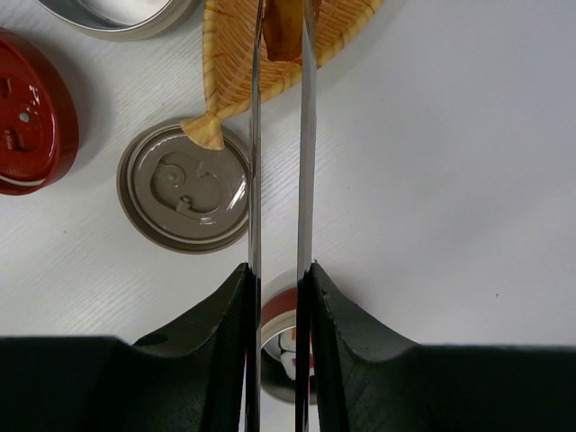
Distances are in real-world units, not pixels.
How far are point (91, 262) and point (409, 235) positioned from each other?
304mm

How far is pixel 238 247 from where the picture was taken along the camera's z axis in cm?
33.2

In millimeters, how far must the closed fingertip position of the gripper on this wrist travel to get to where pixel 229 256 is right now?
195

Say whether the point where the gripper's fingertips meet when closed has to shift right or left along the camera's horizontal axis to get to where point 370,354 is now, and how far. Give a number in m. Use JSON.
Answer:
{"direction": "right", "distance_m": 0.018}

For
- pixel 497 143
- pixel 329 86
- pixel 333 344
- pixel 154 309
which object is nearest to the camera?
pixel 333 344

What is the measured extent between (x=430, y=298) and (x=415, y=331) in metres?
0.047

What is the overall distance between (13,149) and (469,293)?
43.4 centimetres

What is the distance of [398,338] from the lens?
0.077m

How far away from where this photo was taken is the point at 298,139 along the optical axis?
0.956ft

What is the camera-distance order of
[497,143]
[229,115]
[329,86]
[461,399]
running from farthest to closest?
[497,143]
[329,86]
[229,115]
[461,399]

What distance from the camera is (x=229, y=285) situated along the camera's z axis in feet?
0.376

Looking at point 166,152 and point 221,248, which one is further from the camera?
point 221,248

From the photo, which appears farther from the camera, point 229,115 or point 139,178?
point 139,178

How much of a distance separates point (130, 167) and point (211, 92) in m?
0.105

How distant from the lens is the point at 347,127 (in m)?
0.289

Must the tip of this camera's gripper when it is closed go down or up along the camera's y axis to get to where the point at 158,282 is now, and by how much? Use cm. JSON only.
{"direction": "down", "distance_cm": 4.2}

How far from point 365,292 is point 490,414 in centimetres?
34.5

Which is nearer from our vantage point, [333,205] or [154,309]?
[333,205]

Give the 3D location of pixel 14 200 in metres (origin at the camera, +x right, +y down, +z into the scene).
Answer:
(-0.237, -0.016, 0.302)

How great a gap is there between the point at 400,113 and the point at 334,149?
6.0 cm

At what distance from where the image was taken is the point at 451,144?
300 millimetres

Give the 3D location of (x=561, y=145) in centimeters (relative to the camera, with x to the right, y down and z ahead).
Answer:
(23.9, -6.5, 30.5)

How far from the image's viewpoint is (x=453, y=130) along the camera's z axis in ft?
0.965

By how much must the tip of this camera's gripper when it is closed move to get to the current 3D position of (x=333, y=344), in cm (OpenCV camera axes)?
(1.3, 0.7, -7.3)

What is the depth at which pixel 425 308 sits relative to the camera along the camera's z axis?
37.6 cm

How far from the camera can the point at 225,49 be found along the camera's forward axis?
234 mm

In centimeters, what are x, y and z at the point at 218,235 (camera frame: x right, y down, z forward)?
(-6.2, 1.5, 31.6)
